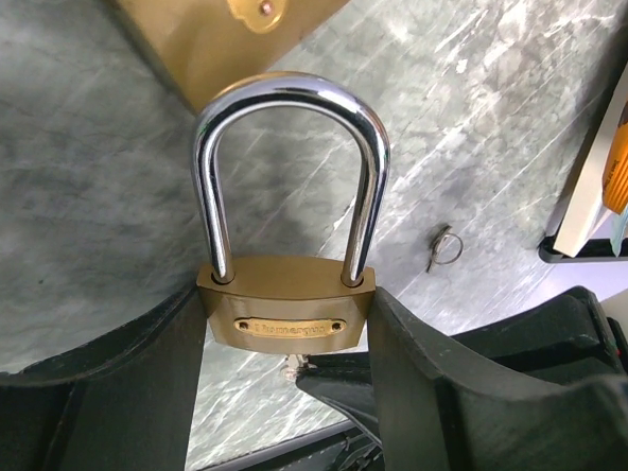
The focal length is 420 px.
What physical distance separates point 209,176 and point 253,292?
0.146ft

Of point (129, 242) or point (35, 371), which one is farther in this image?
point (129, 242)

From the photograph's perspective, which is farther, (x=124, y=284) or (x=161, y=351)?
(x=124, y=284)

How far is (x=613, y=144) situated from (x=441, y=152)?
0.152 meters

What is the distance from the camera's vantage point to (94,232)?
111 millimetres

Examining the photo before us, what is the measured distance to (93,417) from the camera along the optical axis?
64 mm

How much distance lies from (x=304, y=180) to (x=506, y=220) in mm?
249

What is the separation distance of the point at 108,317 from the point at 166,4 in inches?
3.81

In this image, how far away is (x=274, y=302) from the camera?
132mm

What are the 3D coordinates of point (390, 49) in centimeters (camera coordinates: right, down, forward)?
(2.6, -6.4, 14.3)

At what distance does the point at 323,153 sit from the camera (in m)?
0.152

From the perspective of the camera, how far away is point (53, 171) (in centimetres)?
9.5

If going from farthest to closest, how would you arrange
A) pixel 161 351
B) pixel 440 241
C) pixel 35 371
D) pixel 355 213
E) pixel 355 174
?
1. pixel 440 241
2. pixel 355 174
3. pixel 355 213
4. pixel 161 351
5. pixel 35 371

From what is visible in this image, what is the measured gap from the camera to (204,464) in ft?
0.794

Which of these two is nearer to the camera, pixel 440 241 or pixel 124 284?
pixel 124 284

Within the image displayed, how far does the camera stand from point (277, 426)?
0.927 ft

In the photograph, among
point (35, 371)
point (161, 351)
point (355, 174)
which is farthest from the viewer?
point (355, 174)

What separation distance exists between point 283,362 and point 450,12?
0.603ft

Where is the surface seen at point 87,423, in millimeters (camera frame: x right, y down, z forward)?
(-35, 29, 62)

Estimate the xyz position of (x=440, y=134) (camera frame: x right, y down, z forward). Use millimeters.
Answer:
(60, -48, 197)

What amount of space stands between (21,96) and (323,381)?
0.500 ft

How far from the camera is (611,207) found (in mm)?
288

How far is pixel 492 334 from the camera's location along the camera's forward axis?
176 millimetres
